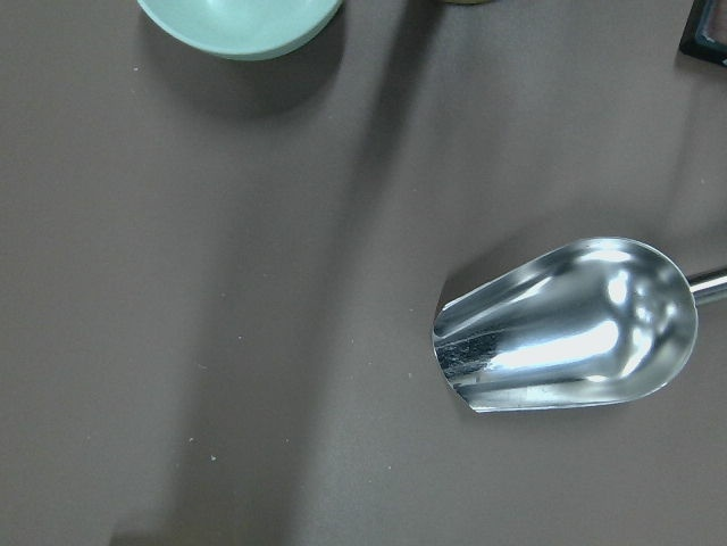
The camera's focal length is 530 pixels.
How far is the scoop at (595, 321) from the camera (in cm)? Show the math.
True span ≈ 15.0 cm
Opposite edges: (433, 333), (696, 314)
Span in pixels = √((696 - 433)² + (333 - 314)²) = 264 px
Depth = focal length × true span / span in pixels = 530 × 15.0 / 264 = 30.1 cm
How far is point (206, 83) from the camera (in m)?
0.344
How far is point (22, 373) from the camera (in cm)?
35.5
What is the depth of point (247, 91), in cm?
34.3
